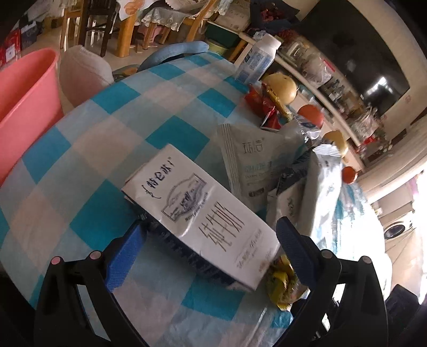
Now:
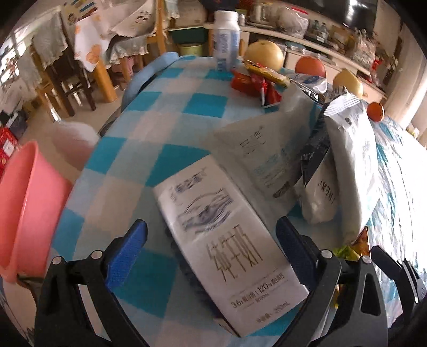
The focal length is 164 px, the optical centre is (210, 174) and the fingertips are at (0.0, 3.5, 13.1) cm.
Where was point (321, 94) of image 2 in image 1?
[311, 140]
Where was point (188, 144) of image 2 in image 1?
[193, 125]
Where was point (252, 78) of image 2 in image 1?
[263, 100]
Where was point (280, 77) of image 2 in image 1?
[286, 111]
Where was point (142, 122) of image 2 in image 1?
[159, 87]
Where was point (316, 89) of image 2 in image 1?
[309, 134]
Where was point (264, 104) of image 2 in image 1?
[263, 125]
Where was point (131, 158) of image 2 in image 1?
[139, 112]
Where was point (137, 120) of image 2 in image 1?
[155, 84]
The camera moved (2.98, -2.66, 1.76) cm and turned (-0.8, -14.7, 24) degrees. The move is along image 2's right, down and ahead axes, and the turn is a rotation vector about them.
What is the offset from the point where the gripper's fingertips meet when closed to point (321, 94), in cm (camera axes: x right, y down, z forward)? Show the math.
Same point in image 1: (311, 140)
Lens distortion: too large to triangulate
Depth by eye ≈ 20.0 cm
Right of the camera ≈ 18.3 cm
Down from the camera ≈ -13.1 cm
From the fingertips = (right, down, depth) − fingertips = (18.3, -13.1, 20.0) − (0.0, 3.5, 13.1) = (18.3, -16.6, 6.9) cm
Between the fingers? no
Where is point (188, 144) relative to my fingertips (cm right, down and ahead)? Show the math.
Same point in image 1: (193, 125)
Lens distortion: small
Without the rotation = (193, 125) rotated by (0.8, 14.7, -24) degrees = (215, 125)
Parallax in x = 215 − 188 = 27 px
Pixels from centre = 215 − 210 = 5 px
Depth = (focal length × move right − pixels from centre × move ahead) ÷ parallax = (164 × 2.98 − 5 × 1.76) ÷ 27 = (488.72 − 8.8) ÷ 27 = 479.92 ÷ 27 = 17.8 cm
Right of the camera = (x − centre x) × depth ÷ focal length = (188 − 210) × 17.8 ÷ 164 = -2.4 cm
Down from the camera = (y − centre y) × depth ÷ focal length = (144 − 174) × 17.8 ÷ 164 = -3.3 cm
From the fingertips = (right, down, depth) − fingertips = (-2.4, -3.3, 17.8) − (0.0, 3.5, 13.1) = (-2.4, -6.8, 4.7) cm
Between the fingers? no
